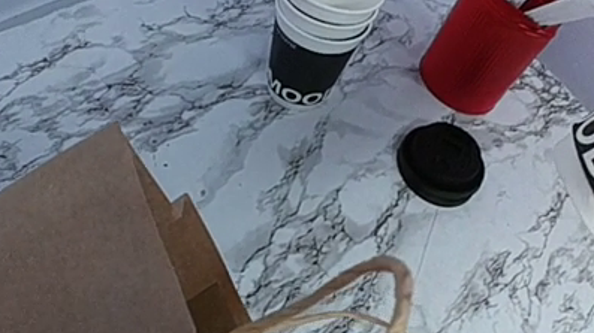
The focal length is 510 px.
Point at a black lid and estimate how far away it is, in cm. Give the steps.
Position in the image: (440, 157)
Edges: (409, 131), (473, 194)
Apparent size = √((473 - 409)² + (194 - 131)²) = 90 px
Physical size ≈ 8.8 cm
Distance = focal length · physical size / apparent size = 510 · 8.8 / 90 = 49.9 cm
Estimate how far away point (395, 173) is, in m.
0.491
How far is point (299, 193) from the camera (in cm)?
44.6
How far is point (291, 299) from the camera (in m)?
0.396
